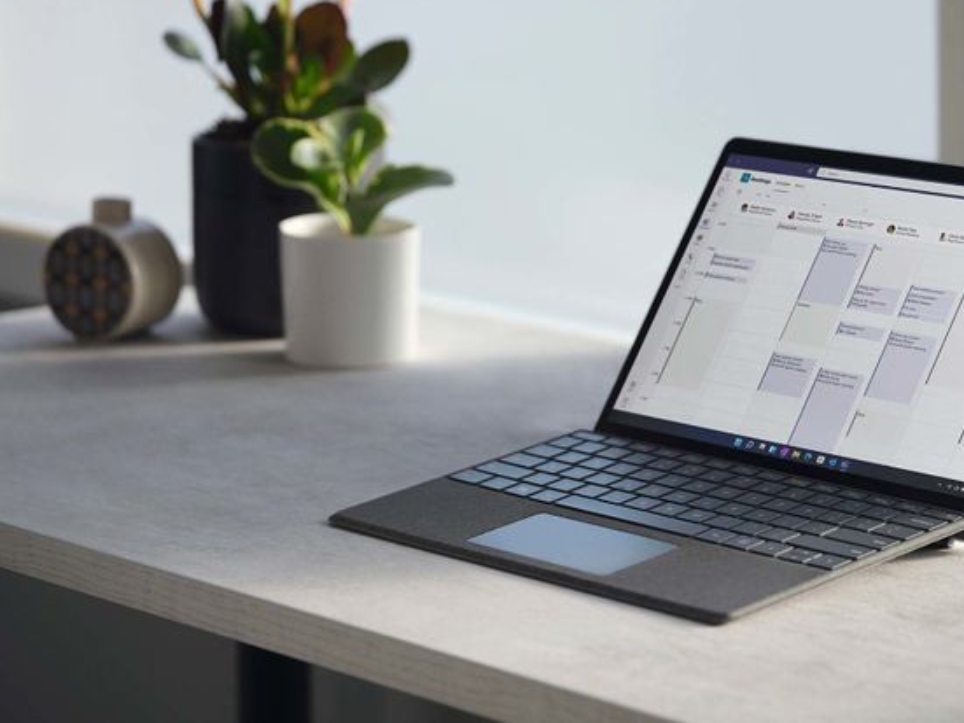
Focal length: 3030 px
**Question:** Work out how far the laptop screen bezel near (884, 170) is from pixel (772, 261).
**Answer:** 0.08m

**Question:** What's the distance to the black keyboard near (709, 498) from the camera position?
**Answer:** 1.56m

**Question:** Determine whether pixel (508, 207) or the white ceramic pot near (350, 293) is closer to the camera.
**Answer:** The white ceramic pot near (350, 293)

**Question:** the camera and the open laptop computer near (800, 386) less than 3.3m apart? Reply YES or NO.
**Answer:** YES

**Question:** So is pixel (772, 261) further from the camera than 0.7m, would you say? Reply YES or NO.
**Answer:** YES

